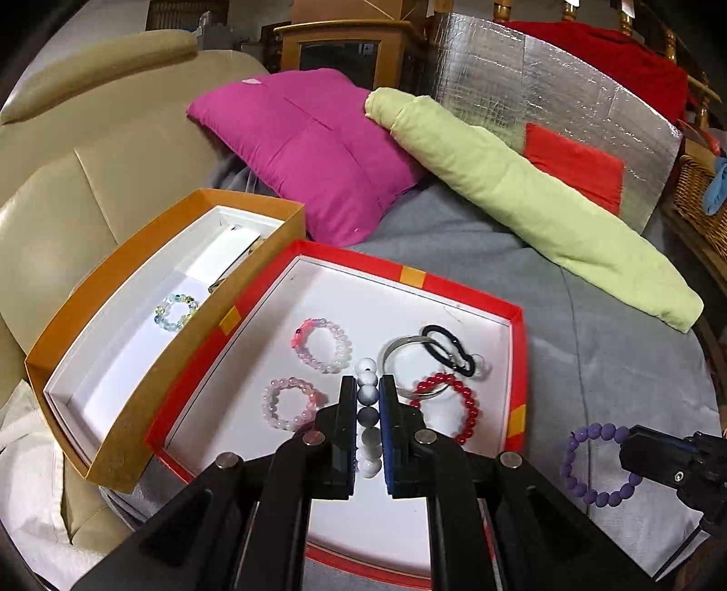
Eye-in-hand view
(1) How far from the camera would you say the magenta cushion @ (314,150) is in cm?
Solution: Approximately 33.2 centimeters.
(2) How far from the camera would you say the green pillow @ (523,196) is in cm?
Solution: Approximately 36.3 centimeters.
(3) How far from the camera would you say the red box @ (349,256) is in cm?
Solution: Approximately 29.7 centimeters.
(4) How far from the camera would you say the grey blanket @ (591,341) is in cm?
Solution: Approximately 28.6 centimeters.
